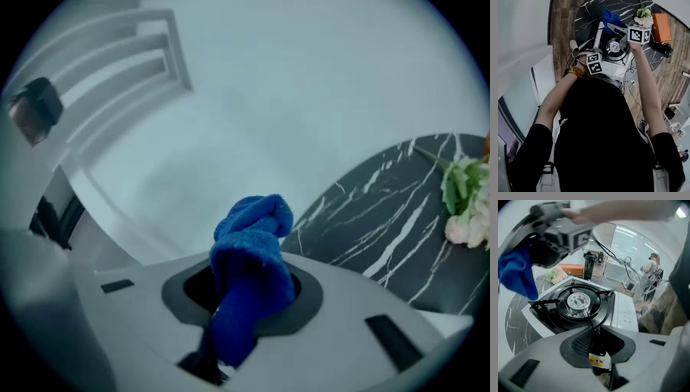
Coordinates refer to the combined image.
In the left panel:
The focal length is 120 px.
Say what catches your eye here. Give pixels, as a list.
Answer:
- blue cloth (253,269)

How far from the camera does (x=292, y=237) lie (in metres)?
0.328

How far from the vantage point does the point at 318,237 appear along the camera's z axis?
260 millimetres

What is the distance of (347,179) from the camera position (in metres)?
0.291

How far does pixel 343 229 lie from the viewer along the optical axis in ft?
0.715

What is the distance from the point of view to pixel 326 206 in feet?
0.983

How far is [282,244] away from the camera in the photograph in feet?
1.100

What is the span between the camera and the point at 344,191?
0.276 meters
